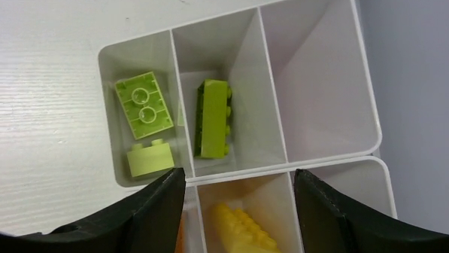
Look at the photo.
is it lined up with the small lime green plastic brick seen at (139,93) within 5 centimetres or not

nope

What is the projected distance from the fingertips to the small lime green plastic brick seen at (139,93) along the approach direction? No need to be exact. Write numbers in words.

nine centimetres

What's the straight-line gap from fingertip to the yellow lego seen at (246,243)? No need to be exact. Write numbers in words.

seven centimetres

